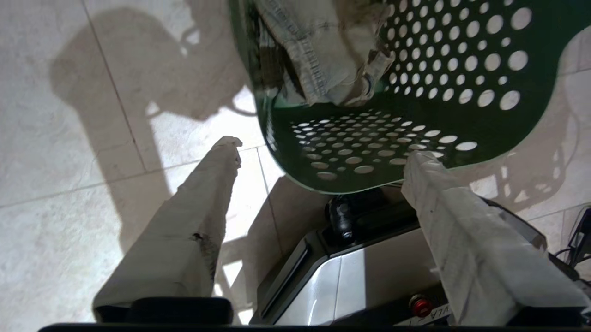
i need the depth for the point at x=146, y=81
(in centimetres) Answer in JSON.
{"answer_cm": 52.3}
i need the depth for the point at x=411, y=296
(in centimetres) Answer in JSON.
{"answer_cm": 39.9}
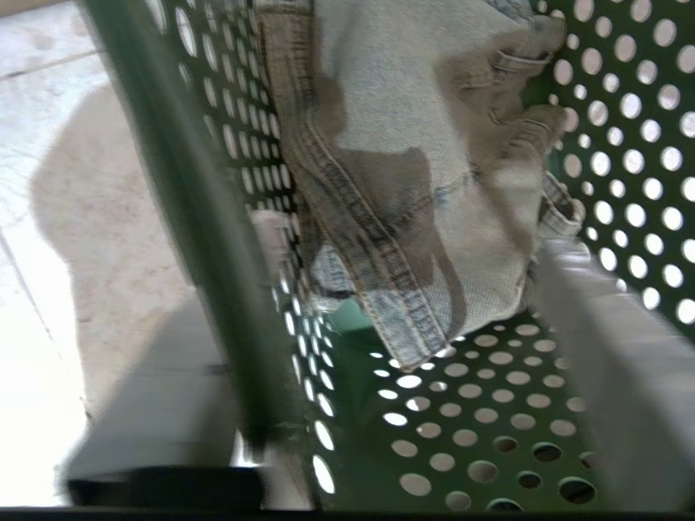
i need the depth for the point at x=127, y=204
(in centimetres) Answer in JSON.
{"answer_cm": 41.5}
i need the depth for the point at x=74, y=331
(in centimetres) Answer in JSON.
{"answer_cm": 42.6}
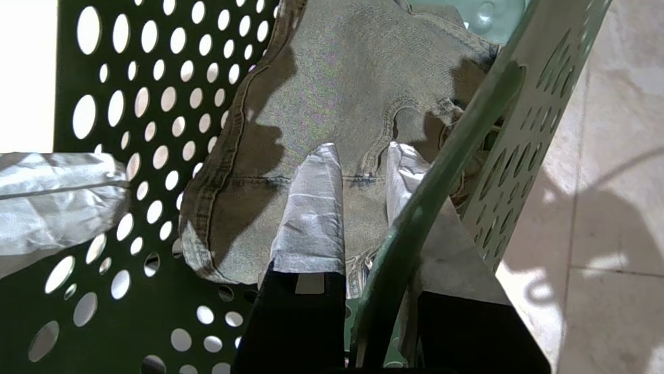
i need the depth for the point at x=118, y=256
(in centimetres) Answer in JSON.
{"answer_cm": 21.1}
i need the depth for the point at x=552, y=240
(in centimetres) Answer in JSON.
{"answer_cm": 58.6}
